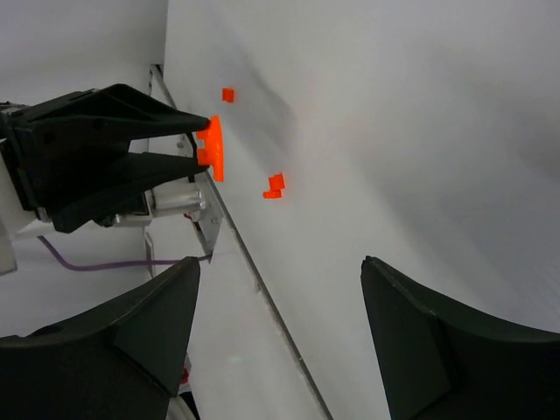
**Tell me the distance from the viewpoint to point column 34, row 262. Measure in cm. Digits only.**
101.6

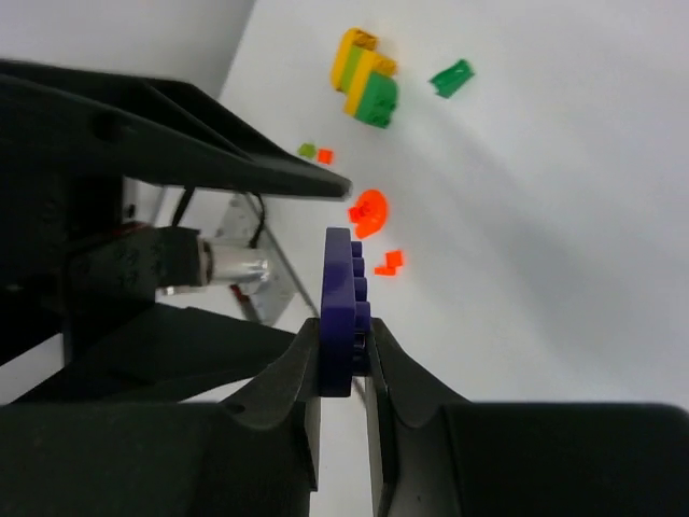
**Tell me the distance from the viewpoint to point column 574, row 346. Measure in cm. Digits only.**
31.6

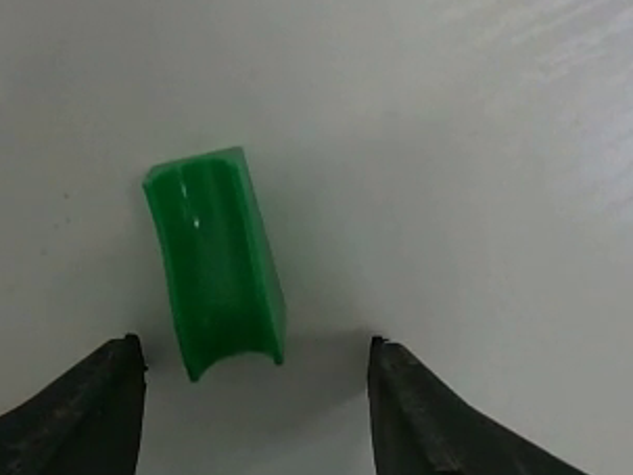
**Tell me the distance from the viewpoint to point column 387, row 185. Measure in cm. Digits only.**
13.7

